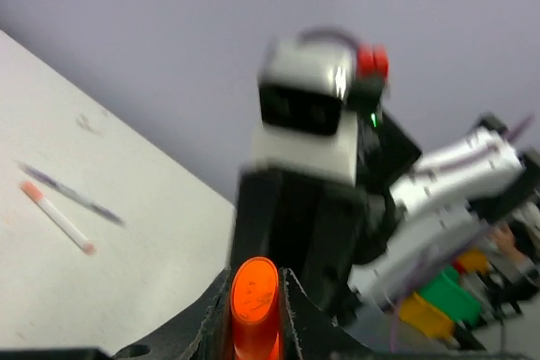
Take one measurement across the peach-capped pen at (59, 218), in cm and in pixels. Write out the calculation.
Real size: about 12.8 cm
Endpoints: (23, 182), (93, 252)
Size in pixels = sqrt((93 - 23)^2 + (252 - 182)^2) = 99 px
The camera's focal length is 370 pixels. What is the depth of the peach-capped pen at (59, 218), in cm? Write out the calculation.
Depth = focal length * real size / size in pixels = 370 * 12.8 / 99 = 47.8 cm
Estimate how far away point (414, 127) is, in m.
0.707
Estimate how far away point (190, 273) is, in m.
0.558
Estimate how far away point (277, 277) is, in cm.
12.3
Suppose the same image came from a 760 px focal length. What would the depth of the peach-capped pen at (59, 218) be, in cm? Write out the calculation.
Depth = focal length * real size / size in pixels = 760 * 12.8 / 99 = 98.3 cm
